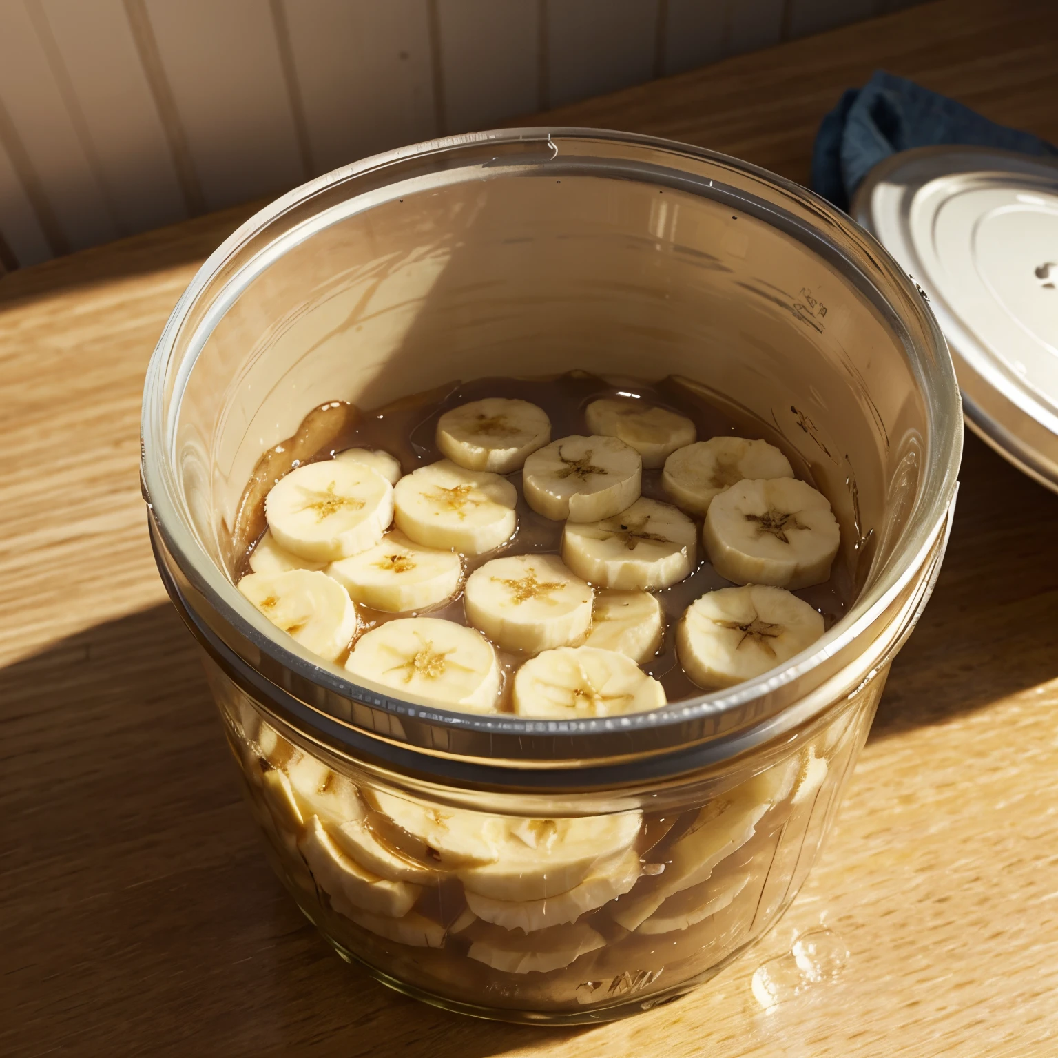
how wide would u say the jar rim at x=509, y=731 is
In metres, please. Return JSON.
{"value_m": 0.157}
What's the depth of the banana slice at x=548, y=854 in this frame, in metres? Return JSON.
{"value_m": 0.363}
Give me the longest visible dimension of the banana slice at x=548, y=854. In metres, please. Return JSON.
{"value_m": 0.038}
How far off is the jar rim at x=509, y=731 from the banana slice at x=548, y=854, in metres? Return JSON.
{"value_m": 0.051}
